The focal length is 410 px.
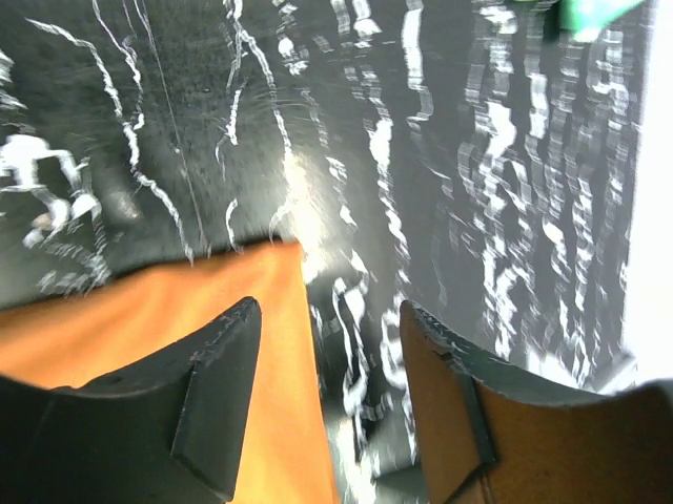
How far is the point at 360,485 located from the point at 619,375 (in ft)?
1.54

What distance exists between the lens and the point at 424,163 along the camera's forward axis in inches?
11.58

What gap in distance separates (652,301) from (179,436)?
2.190ft

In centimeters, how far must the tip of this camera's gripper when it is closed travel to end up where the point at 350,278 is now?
13.2

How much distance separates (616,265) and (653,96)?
0.653 feet

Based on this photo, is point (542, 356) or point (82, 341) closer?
point (82, 341)

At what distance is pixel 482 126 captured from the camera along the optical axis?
0.32 m

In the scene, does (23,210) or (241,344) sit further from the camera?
(23,210)

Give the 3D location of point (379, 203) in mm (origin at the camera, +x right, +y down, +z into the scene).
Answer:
(28, -36, 280)

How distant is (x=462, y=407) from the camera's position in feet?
0.26

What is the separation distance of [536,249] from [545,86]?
149 millimetres

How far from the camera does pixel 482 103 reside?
314 mm

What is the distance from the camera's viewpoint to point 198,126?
0.676ft

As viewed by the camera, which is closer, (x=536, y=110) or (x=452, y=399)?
(x=452, y=399)

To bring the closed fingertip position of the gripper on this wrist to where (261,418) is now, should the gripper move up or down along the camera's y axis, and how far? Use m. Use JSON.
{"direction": "down", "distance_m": 0.085}

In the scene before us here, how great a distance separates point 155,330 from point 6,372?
0.205 ft

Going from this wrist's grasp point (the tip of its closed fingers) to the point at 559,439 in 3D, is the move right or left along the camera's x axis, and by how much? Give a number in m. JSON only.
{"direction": "right", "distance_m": 0.029}

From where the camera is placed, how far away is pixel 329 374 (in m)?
0.29

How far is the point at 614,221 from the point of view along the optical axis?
0.48 m

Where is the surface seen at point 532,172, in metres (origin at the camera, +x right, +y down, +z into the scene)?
(0.176, -0.075, 0.368)

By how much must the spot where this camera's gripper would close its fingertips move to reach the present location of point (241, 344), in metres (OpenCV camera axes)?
(-0.026, 0.006, -0.033)

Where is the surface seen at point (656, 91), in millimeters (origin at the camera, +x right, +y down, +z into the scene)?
(364, -188, 464)

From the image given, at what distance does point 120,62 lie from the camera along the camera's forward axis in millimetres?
182

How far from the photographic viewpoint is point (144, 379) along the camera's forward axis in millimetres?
73

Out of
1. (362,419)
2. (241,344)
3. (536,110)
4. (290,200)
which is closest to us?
(241,344)

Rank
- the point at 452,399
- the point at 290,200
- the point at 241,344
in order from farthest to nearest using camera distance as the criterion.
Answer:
the point at 290,200, the point at 241,344, the point at 452,399

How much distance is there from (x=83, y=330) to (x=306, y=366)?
13.4 centimetres
